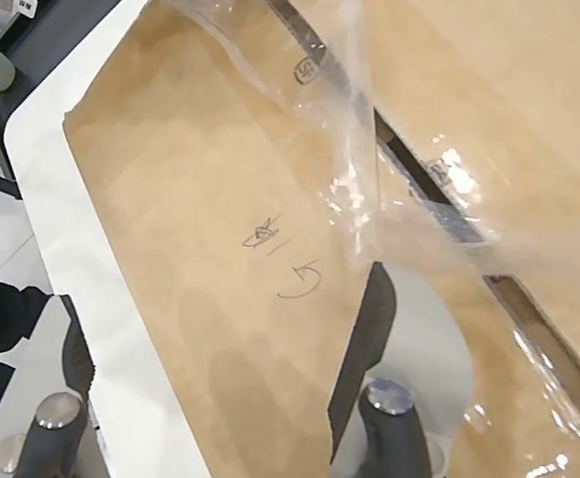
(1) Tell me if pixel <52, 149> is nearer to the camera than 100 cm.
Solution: Yes
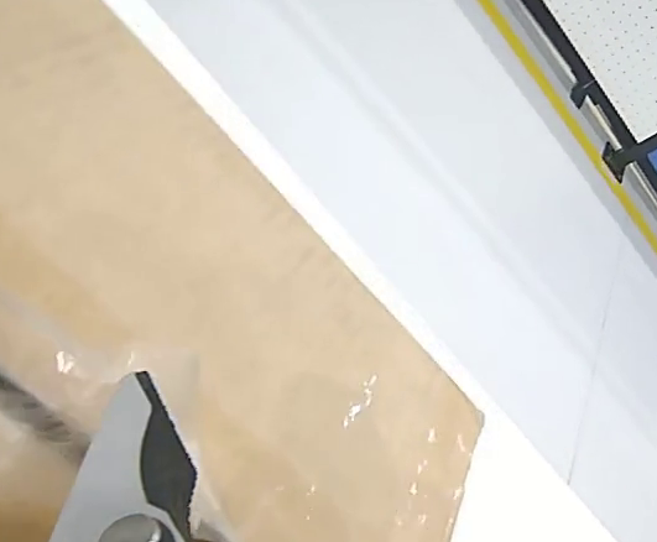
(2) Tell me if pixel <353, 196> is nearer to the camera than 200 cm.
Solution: Yes
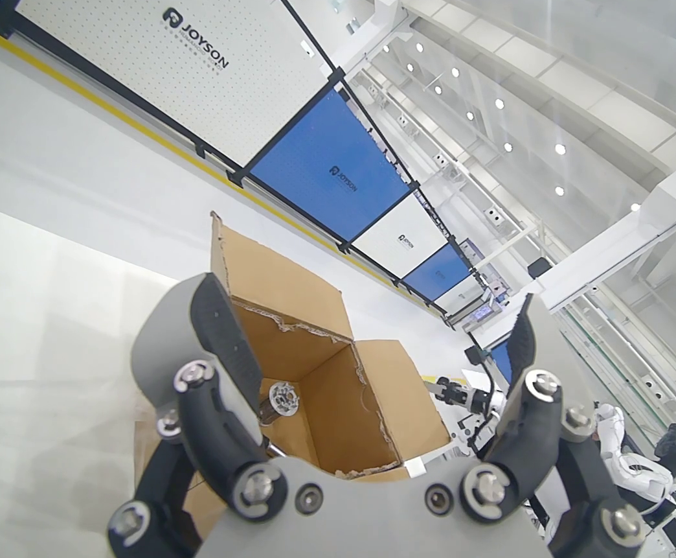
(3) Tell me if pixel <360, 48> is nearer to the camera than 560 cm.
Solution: No
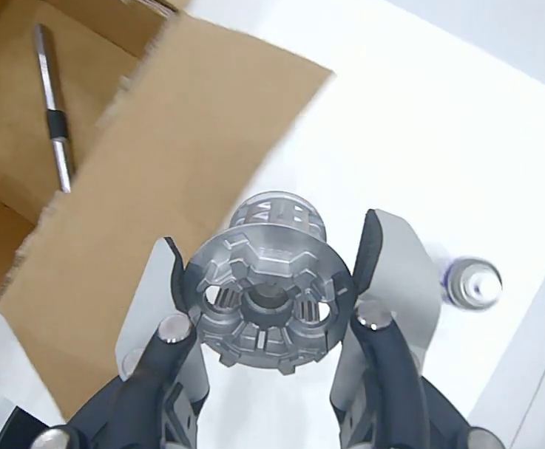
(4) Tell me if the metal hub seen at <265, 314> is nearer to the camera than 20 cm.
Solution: Yes
